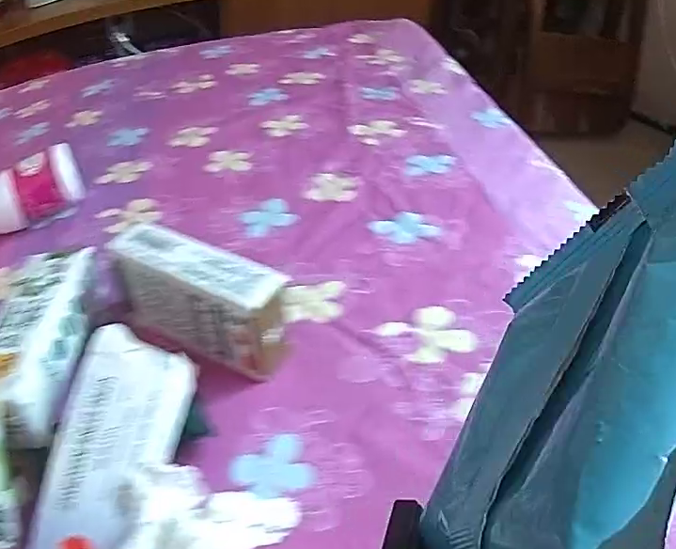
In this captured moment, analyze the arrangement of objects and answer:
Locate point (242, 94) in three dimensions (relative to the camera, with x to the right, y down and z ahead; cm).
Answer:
(-10.3, -18.2, 56.4)

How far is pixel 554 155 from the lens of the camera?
136.8cm

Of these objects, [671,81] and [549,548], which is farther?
[671,81]

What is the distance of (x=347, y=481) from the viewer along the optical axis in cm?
24.2

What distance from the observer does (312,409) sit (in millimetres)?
272

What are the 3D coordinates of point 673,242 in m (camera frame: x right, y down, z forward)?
(0.042, -0.005, 0.065)

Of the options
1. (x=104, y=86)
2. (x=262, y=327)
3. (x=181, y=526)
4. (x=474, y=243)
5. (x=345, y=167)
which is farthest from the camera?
(x=104, y=86)

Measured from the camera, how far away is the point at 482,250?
365 millimetres

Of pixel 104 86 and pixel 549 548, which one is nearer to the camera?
pixel 549 548

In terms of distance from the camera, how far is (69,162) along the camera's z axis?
0.395m

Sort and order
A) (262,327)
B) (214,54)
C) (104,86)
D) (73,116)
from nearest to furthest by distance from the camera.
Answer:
(262,327)
(73,116)
(104,86)
(214,54)

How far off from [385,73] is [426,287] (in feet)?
1.148

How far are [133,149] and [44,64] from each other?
1.063 m

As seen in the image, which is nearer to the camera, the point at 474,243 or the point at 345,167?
the point at 474,243

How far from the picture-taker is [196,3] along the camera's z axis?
1.348 m

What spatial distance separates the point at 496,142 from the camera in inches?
19.13

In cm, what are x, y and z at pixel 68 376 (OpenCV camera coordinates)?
(-14.3, 4.6, 27.6)

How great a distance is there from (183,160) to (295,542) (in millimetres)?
336

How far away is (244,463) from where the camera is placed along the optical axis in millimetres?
250

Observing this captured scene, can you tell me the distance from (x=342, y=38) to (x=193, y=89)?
223mm

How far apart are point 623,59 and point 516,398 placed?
1.573 m

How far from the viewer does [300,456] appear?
0.252 meters

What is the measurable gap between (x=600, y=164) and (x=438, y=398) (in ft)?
4.178
